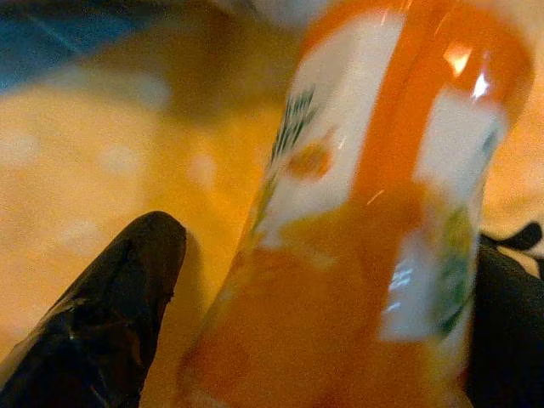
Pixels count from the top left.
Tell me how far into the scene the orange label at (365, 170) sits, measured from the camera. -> Roughly 2.7 inches
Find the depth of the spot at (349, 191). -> Roughly 2.7 inches
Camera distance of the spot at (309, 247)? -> Roughly 2.7 inches
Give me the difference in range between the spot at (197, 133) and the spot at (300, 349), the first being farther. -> Roughly 2.1 inches
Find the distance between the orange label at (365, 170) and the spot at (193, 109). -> Roughly 2.8 inches
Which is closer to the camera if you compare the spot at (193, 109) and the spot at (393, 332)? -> The spot at (393, 332)
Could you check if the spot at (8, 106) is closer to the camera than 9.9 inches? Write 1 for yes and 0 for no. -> 1
